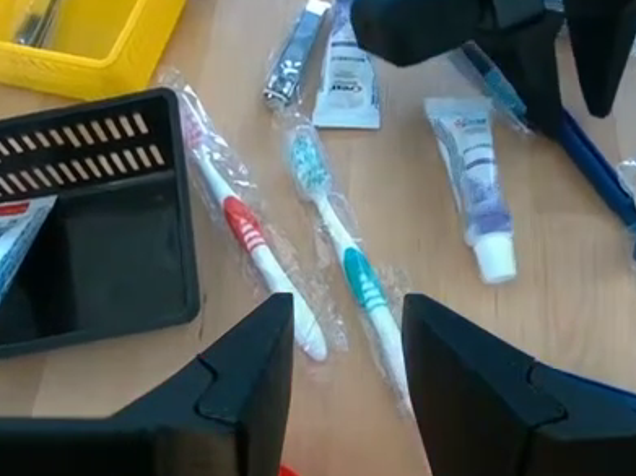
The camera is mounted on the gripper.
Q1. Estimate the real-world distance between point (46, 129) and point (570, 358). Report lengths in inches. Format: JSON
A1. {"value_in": 10.5}

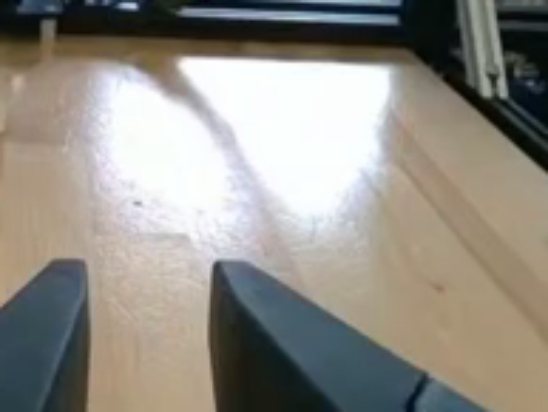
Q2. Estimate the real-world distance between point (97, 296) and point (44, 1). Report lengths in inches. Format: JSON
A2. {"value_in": 14.3}

